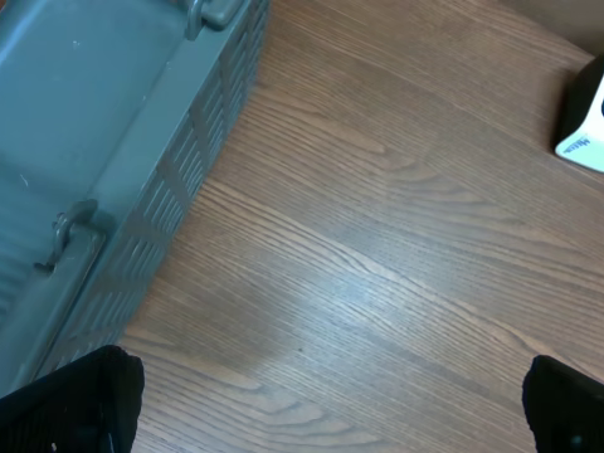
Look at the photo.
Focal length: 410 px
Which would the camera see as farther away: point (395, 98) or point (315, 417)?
Point (395, 98)
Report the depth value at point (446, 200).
About 45.3cm
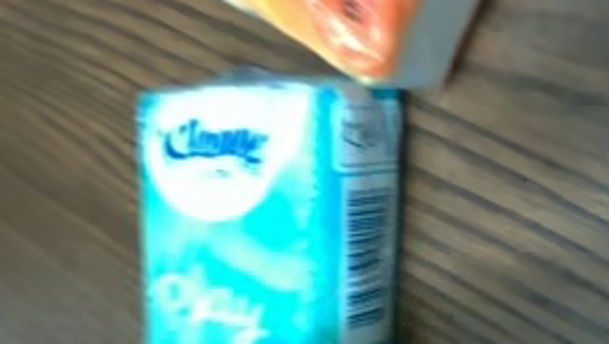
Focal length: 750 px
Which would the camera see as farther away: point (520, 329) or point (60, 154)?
Point (60, 154)
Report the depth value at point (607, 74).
About 12.3cm
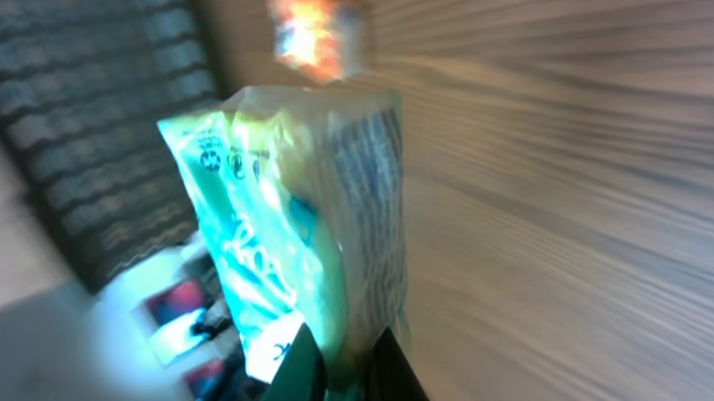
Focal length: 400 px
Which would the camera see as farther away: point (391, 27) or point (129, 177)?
Point (129, 177)
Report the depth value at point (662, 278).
About 16.0cm
